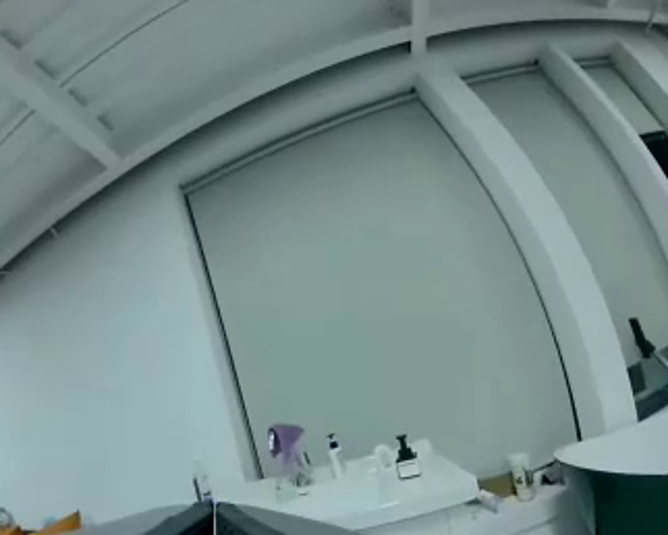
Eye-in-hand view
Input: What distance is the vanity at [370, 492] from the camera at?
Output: Approx. 96.4 cm
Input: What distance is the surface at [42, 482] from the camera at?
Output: Approx. 104.7 cm
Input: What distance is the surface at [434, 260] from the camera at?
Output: Approx. 163.0 cm
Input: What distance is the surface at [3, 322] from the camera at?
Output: Approx. 152.3 cm
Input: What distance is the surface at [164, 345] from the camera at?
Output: Approx. 135.6 cm
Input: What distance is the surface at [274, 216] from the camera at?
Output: Approx. 178.5 cm
